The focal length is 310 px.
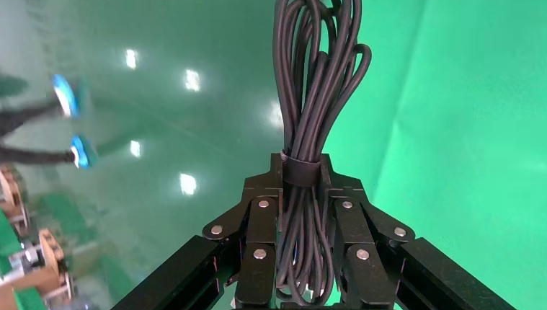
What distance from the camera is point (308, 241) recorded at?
0.159 metres

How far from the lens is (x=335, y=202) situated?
125mm

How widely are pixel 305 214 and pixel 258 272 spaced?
74 millimetres

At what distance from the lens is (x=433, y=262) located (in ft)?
0.303

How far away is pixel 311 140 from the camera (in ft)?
0.491

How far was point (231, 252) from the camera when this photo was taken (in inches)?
4.34

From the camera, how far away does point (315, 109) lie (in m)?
0.144

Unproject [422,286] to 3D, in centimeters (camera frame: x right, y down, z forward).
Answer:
(4.5, 4.0, 9.3)

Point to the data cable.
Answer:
[316, 90]

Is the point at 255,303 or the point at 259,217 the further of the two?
the point at 259,217

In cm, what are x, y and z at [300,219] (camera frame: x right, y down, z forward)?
(1.4, 3.3, 15.9)

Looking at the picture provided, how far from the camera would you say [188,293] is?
0.296 ft

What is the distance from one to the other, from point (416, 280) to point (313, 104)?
84 millimetres

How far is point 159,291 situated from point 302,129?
0.305ft

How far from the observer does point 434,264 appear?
0.091 m

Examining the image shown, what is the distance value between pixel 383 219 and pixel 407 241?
1.4 cm
